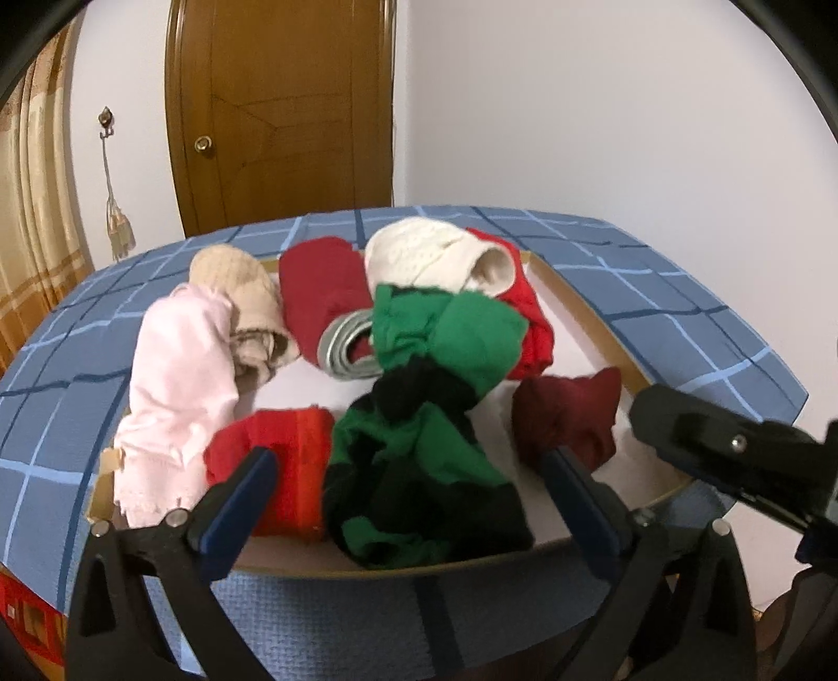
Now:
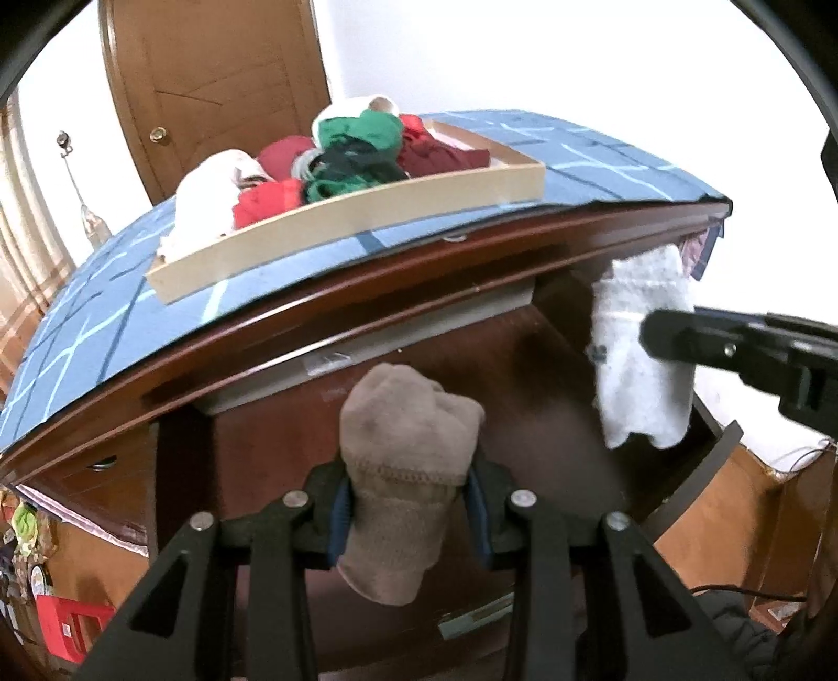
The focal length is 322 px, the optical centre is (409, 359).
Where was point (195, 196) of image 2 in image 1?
[158, 360]
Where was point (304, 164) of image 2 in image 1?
[341, 342]
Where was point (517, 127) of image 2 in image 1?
[614, 265]
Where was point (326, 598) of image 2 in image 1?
out of view
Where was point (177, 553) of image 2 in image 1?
on the gripper
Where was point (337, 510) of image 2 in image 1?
on the gripper
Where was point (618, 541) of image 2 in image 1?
on the gripper
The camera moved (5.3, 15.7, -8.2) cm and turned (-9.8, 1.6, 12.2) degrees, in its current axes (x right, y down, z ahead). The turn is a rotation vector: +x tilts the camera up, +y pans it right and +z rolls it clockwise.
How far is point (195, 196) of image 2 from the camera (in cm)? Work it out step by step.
Same point in image 1: (158, 360)
Lens distortion: too large to triangulate
Depth ≈ 21.6 cm
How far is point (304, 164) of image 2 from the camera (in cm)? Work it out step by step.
Same point in image 1: (341, 342)
Lens distortion: too large to triangulate
Depth ≈ 25.5 cm
